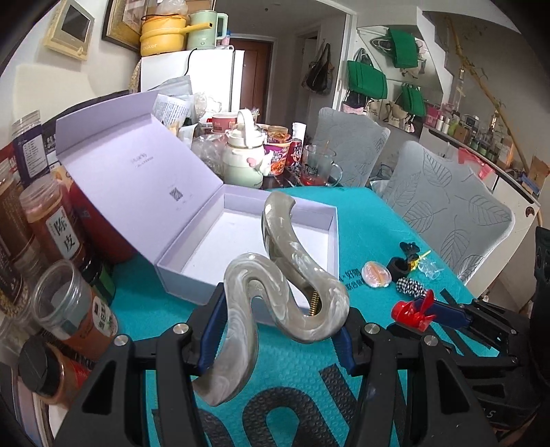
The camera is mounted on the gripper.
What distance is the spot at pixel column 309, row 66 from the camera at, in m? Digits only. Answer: 1.89
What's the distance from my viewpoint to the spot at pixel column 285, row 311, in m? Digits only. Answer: 0.09
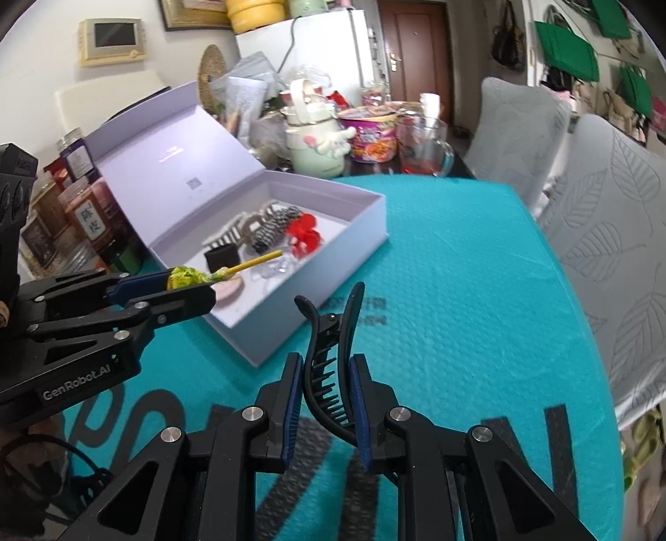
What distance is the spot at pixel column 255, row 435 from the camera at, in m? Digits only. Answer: 0.07
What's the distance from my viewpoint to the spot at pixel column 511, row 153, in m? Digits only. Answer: 0.59
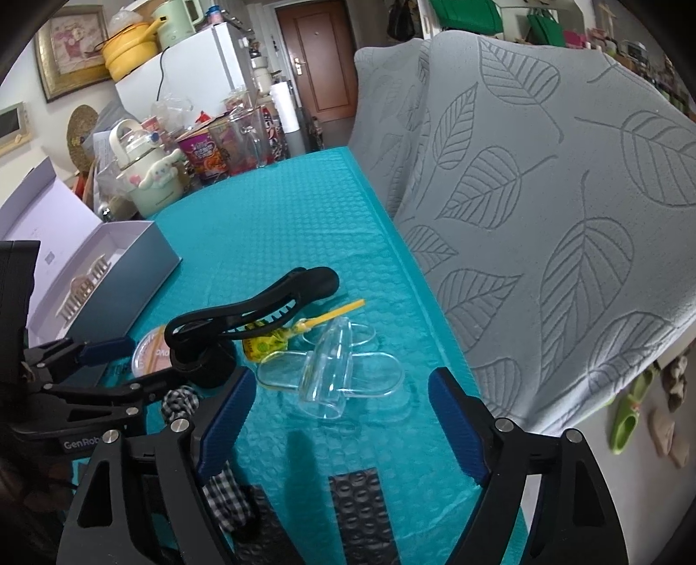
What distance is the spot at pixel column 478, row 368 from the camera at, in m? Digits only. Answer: 0.27
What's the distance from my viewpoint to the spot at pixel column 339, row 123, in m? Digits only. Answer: 3.05
